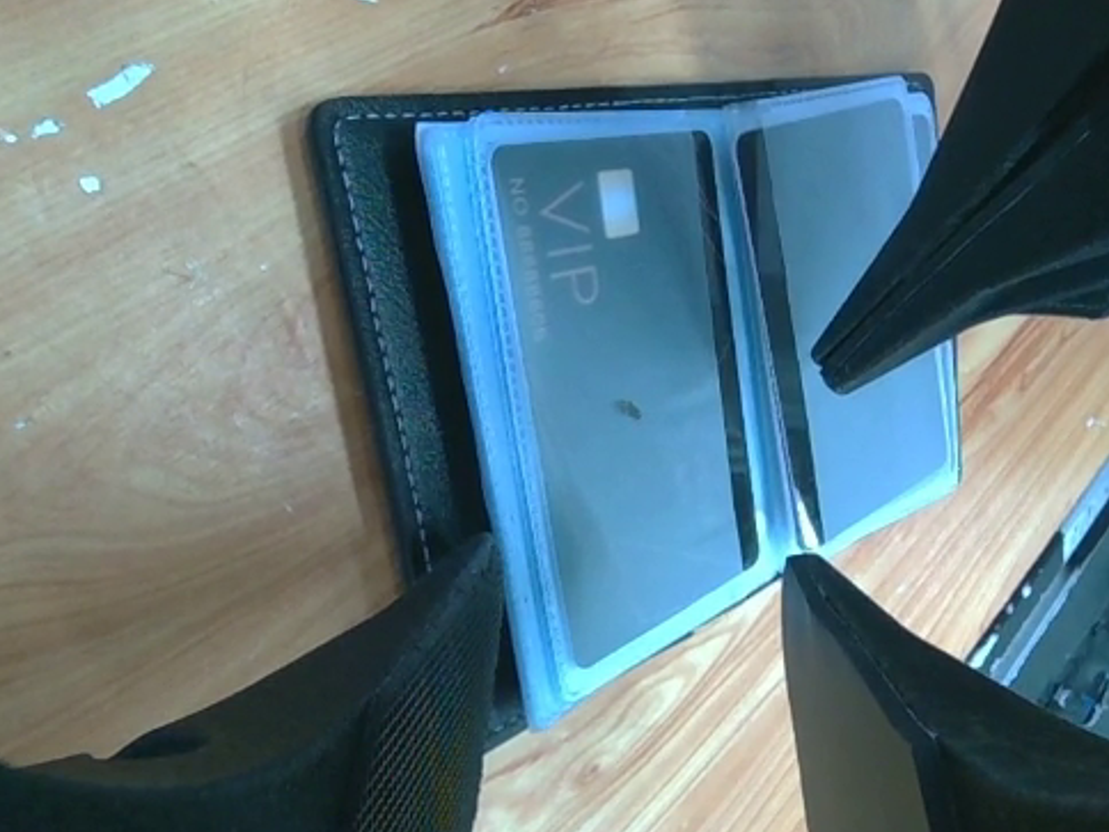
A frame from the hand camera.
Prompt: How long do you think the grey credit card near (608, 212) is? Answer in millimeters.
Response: 85

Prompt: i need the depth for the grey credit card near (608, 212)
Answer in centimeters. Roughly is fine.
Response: 17

